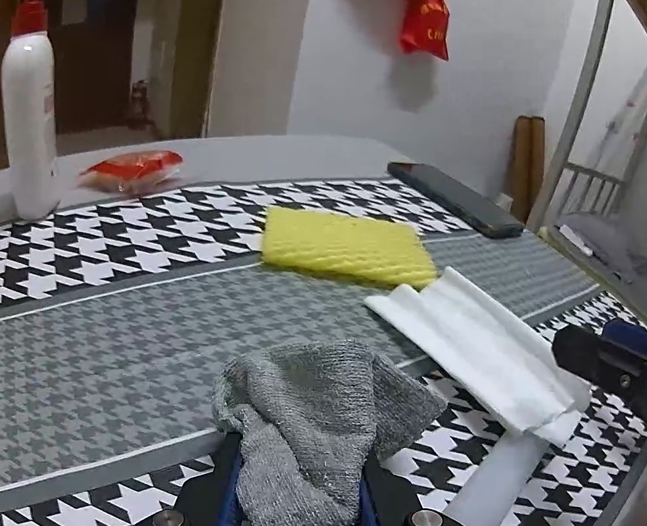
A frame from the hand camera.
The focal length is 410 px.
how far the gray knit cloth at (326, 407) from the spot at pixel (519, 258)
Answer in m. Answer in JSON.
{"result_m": 0.315}
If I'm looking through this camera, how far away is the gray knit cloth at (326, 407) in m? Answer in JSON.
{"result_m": 0.105}
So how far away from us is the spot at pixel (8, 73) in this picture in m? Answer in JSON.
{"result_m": 0.193}
